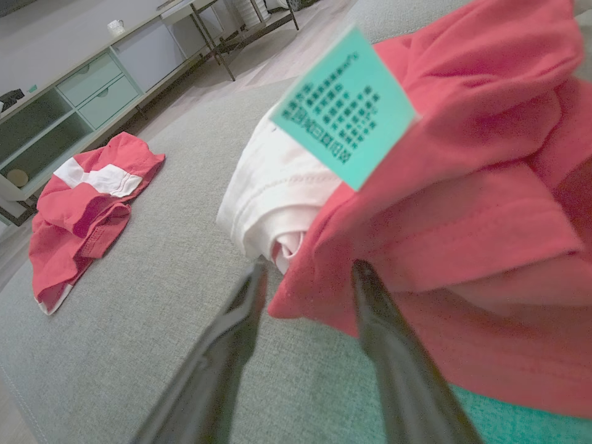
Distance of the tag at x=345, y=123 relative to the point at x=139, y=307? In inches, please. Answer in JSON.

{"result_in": 7.9}

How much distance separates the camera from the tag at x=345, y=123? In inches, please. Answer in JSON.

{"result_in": 2.9}

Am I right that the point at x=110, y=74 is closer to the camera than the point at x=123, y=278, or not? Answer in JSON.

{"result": false}

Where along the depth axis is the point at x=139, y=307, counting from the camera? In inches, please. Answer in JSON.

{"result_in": 8.3}

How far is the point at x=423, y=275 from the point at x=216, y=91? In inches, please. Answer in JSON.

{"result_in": 87.1}

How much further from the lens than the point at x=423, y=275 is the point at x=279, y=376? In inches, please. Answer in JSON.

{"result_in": 1.5}

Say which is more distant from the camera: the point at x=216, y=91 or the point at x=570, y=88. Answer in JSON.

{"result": "point at x=216, y=91"}

